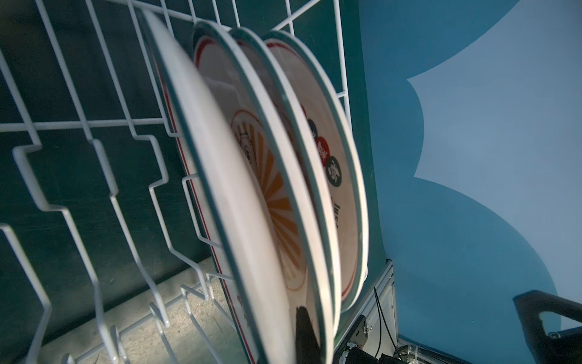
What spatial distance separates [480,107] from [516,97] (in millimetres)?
47

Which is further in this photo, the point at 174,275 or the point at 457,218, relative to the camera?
the point at 457,218

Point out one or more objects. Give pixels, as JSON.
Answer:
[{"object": "orange sunburst", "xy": [276, 205]}]

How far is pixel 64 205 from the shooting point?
0.15 m

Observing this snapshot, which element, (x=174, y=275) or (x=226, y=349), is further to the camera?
(x=226, y=349)

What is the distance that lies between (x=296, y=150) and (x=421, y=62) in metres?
0.53

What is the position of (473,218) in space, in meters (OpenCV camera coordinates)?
(0.433, 0.039, 0.471)

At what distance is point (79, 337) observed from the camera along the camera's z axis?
0.16 m

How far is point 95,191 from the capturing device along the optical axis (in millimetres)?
158

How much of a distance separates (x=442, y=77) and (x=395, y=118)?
10.8 centimetres

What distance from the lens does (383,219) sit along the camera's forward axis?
605 millimetres

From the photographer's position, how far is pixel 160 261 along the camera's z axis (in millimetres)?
192

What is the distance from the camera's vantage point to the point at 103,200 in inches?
6.34

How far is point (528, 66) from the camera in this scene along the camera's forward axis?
35.3 cm

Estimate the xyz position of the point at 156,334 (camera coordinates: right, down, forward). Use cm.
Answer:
(-12.4, 11.9, 19.2)

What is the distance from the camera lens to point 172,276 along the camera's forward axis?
7.85 inches

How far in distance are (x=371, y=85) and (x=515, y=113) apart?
0.903ft

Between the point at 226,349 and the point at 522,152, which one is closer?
the point at 226,349
